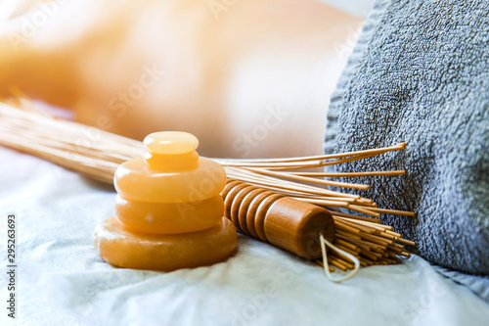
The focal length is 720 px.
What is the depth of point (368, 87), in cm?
47.1
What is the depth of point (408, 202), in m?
0.448
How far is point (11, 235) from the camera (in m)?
0.481
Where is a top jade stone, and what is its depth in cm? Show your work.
Location: (170, 142)
Opposite edges: (143, 142), (198, 142)
Apparent size = 198 - 143 = 55 px
True size ≈ 3.2 cm
Depth = focal length × true size / apparent size = 720 × 3.2 / 55 = 41.9 cm
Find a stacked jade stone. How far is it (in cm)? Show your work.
Location: (167, 209)
Opposite edges: (139, 268), (198, 141)
Apparent size = √((198 - 139)² + (268 - 141)²) = 140 px
True size ≈ 8.3 cm
Depth = focal length × true size / apparent size = 720 × 8.3 / 140 = 42.7 cm
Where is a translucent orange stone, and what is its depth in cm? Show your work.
Location: (163, 247)
Opposite edges: (94, 246), (235, 246)
Apparent size = 235 - 94 = 141 px
True size ≈ 8.3 cm
Depth = focal length × true size / apparent size = 720 × 8.3 / 141 = 42.4 cm
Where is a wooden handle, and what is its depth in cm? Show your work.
Location: (278, 218)
Opposite edges: (221, 195), (333, 240)
Apparent size = √((333 - 221)² + (240 - 195)²) = 121 px
True size ≈ 7.3 cm
Depth = focal length × true size / apparent size = 720 × 7.3 / 121 = 43.4 cm
